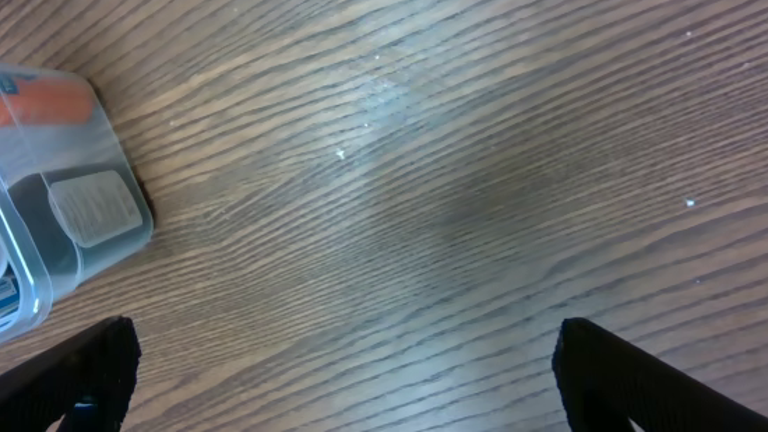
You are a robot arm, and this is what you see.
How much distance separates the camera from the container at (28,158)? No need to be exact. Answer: Roughly 20 centimetres.
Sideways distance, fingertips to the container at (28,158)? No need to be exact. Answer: My estimate is 14 centimetres left.
